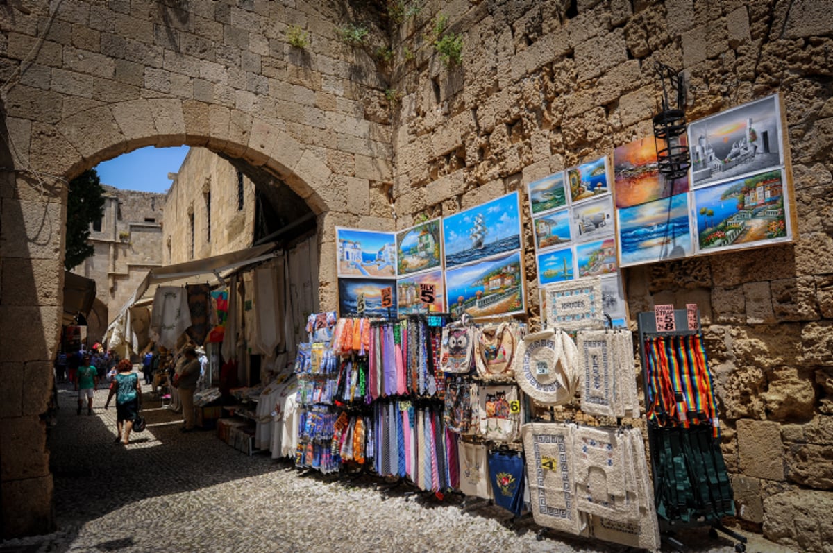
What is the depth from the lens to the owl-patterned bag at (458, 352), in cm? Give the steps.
Edges: (456, 326), (455, 373)
True size parallel to the image plane ≈ 36.3 cm
Apparent size = √((456 - 455)² + (373 - 326)²) = 47 px
Focal length ≈ 530 px
Distance = focal length × true size / apparent size = 530 × 36.3 / 47 = 409.3 cm
